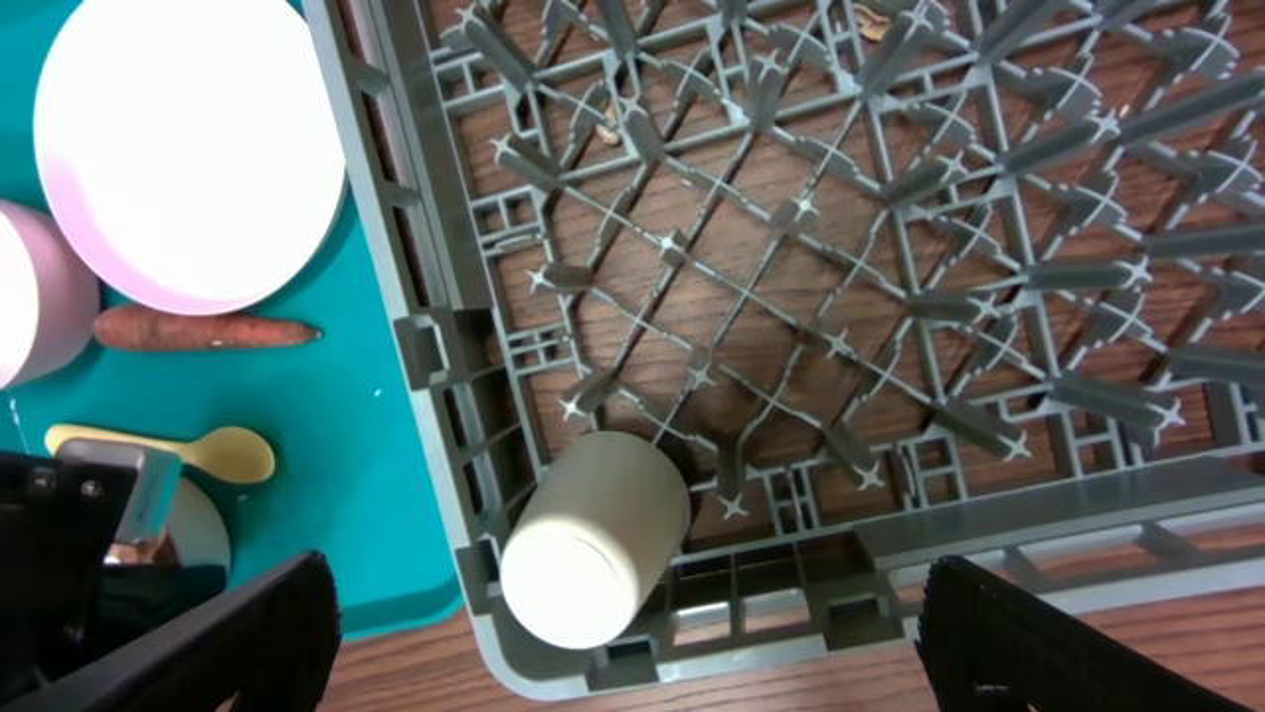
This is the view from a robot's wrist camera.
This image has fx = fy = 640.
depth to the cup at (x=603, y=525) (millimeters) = 247
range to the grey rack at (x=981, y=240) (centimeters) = 29
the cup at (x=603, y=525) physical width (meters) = 0.06
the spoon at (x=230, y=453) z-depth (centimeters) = 37
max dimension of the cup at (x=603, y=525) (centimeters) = 10
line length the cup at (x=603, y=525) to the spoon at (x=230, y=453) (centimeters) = 25
